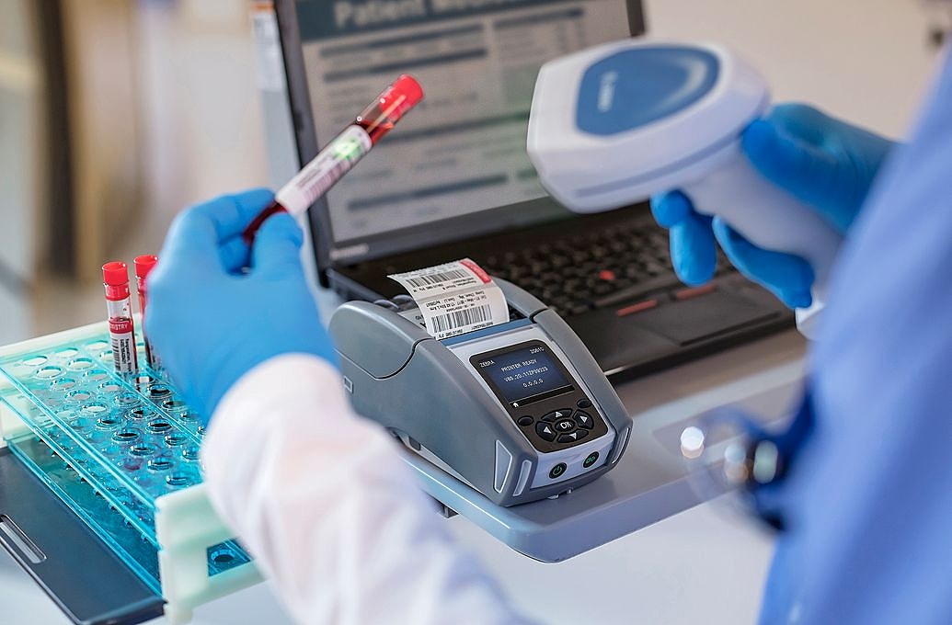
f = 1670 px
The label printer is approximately 0.109 meters in width.
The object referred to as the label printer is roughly 0.173 meters long.
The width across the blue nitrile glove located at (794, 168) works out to 0.089 meters.
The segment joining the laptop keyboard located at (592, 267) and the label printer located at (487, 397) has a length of 0.295 meters.
